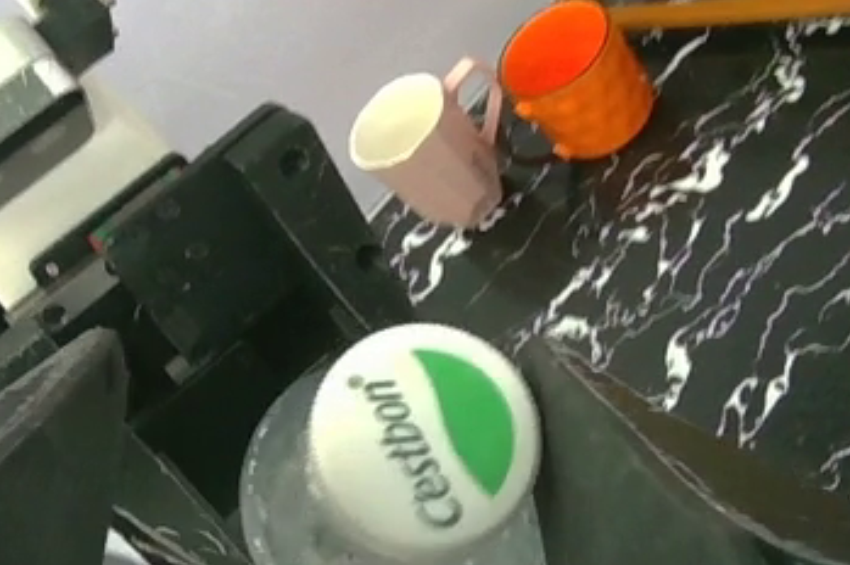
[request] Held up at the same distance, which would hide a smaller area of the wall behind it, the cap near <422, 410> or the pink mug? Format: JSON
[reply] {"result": "the cap"}
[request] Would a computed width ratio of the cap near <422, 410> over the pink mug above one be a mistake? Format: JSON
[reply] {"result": "yes"}
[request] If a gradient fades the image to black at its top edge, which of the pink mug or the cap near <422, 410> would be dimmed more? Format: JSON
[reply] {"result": "the pink mug"}
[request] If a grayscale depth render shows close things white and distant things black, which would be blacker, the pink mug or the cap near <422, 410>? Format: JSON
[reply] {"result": "the pink mug"}
